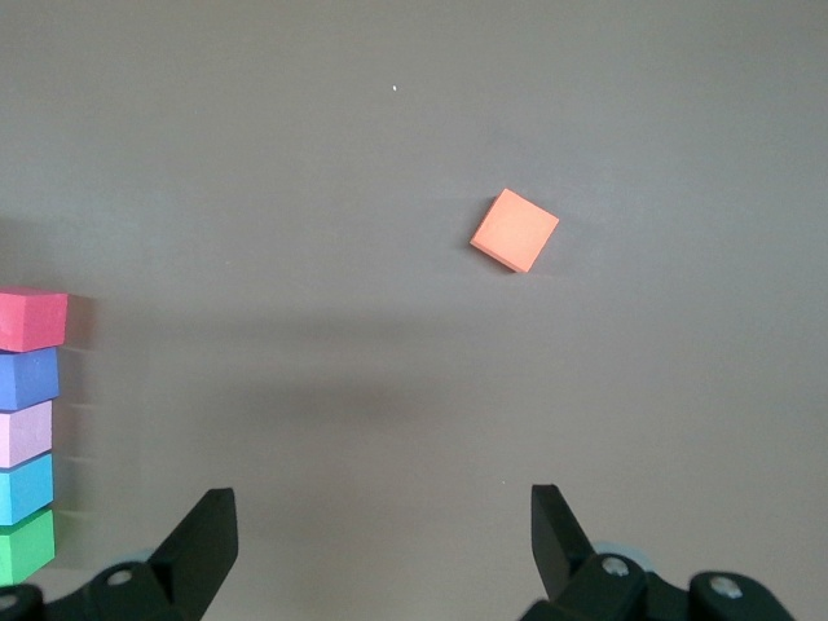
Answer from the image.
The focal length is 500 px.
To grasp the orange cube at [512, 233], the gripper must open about 2.5 in.
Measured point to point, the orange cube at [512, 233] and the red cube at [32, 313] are 20.1 in apart.
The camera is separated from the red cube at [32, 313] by 20.9 in.
